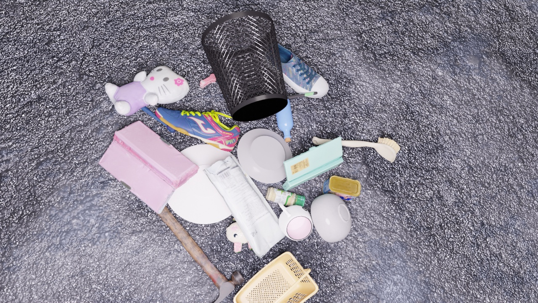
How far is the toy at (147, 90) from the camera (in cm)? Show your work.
Opposite edges: (110, 101), (184, 78)
True size across the line of sight ≈ 21.6 cm
Size in pixels = √((184 − 110)² + (101 − 78)²) = 77 px
Focal length ≈ 390 px
Depth = focal length × true size / size in pixels = 390 × 21.6 / 77 = 109.4 cm
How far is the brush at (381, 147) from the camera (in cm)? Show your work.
Opposite edges: (313, 136), (396, 156)
True size across the line of sight ≈ 26.0 cm
Size in pixels = √((396 − 313)² + (156 − 136)²) = 85 px
Depth = focal length × true size / size in pixels = 390 × 26.0 / 85 = 119.3 cm
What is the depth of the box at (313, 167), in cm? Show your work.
Opposite edges: (282, 184), (342, 155)
True size across the line of sight ≈ 18.8 cm
Size in pixels = √((342 − 282)² + (184 − 155)²) = 67 px
Depth = focal length × true size / size in pixels = 390 × 18.8 / 67 = 109.4 cm
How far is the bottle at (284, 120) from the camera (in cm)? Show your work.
Opposite edges: (289, 99), (287, 142)
True size across the line of sight ≈ 12.8 cm
Size in pixels = √((289 − 287)² + (142 − 99)²) = 43 px
Depth = focal length × true size / size in pixels = 390 × 12.8 / 43 = 116.1 cm
